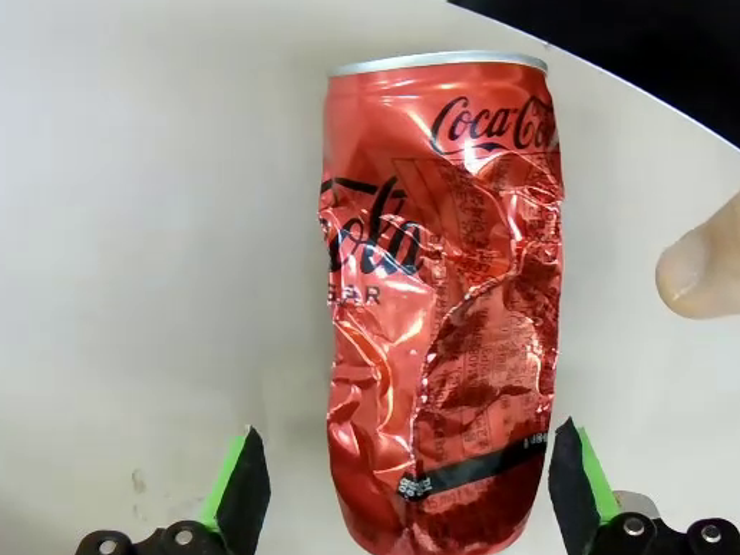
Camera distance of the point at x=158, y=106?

The camera is 13.4 cm from the point at x=158, y=106.

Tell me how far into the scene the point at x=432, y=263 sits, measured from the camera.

Close to 10.8 cm.

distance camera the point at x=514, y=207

That's 10.5 cm.

